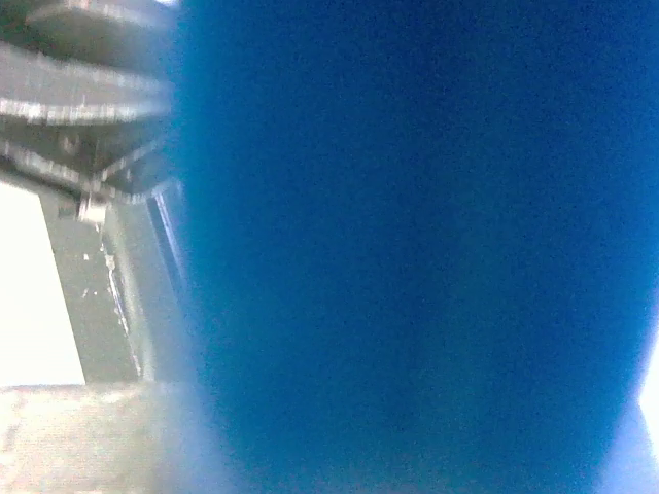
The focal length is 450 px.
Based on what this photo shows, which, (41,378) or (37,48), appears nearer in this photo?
(37,48)

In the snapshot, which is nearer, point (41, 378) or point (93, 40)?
point (93, 40)

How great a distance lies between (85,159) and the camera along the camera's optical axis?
0.517ft

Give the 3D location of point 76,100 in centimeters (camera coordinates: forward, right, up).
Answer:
(12.8, -7.5, 4.3)

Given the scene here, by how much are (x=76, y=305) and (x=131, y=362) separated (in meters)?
0.087

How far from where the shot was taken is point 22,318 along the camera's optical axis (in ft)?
1.459

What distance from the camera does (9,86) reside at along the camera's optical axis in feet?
0.388

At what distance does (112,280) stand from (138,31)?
0.930 ft

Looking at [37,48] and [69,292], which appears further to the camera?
[69,292]

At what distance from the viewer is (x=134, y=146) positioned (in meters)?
0.161

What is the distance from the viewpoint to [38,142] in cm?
14.4

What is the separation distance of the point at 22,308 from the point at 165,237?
0.699 feet

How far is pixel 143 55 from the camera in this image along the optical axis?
5.97 inches

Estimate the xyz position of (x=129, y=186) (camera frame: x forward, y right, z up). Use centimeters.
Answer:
(17.7, -8.1, 2.4)

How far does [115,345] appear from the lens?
1.245 feet

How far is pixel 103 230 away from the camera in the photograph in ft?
1.283

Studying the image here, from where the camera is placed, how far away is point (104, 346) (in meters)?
0.386

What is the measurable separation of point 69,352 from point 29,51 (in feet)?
1.127

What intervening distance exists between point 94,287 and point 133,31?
304 mm

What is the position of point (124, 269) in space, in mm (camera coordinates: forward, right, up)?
(378, -177, -19)

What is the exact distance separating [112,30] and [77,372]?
0.354 m
